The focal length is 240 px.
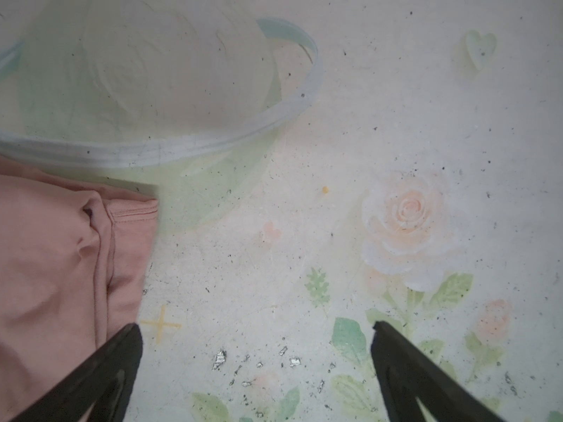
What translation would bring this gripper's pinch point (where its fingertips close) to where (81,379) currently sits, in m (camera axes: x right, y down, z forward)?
(-0.046, -0.004, -0.033)

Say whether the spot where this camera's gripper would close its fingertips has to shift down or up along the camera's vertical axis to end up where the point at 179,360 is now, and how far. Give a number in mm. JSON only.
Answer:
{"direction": "down", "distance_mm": 73}

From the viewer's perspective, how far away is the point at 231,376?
0.213 metres

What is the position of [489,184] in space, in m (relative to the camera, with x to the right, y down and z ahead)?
(0.205, -0.025, 0.257)

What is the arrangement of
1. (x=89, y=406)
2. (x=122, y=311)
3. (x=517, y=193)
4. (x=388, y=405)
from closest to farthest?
(x=89, y=406) → (x=388, y=405) → (x=122, y=311) → (x=517, y=193)

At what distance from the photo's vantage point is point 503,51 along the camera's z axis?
245 millimetres

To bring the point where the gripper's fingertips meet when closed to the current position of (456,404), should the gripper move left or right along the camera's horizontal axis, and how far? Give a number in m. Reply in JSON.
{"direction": "right", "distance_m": 0.053}

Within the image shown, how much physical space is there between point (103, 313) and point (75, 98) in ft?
0.495

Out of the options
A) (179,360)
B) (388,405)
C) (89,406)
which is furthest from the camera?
(179,360)

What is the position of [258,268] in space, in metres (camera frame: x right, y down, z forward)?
(-0.022, 0.047, 0.209)

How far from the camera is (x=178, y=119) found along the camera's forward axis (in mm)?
181

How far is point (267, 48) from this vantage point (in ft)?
0.629

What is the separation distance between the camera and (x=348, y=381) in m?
0.242

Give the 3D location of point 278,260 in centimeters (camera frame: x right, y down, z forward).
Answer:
(-0.4, 4.1, 21.3)

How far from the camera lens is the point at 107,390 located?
0.074 metres

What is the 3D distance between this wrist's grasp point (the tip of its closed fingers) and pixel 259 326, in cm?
13.0

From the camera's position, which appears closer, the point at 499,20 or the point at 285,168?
the point at 285,168

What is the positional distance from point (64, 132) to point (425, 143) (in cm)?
30.7

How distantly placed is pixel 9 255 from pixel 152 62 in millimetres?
160

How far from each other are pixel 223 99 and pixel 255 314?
17.5 centimetres

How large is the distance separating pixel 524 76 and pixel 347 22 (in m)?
0.189

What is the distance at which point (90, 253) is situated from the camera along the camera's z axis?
154 millimetres

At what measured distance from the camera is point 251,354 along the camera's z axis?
8.49 inches

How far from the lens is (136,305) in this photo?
0.182m

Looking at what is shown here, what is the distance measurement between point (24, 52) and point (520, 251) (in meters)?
0.474

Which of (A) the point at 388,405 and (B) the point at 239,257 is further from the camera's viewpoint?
(B) the point at 239,257

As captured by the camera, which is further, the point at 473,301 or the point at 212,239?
the point at 473,301
